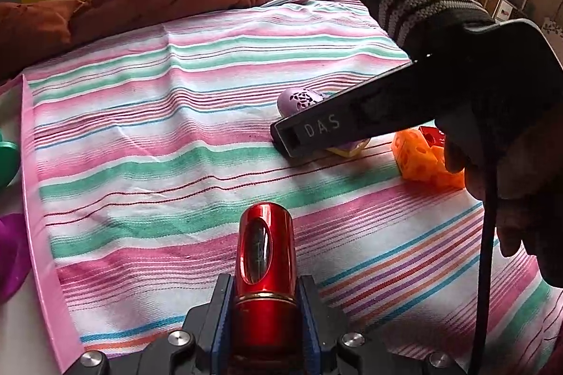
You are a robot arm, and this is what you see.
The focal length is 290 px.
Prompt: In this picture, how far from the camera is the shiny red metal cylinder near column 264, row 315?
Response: Looks like 0.096 meters.

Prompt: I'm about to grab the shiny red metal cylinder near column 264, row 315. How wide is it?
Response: About 0.023 meters.

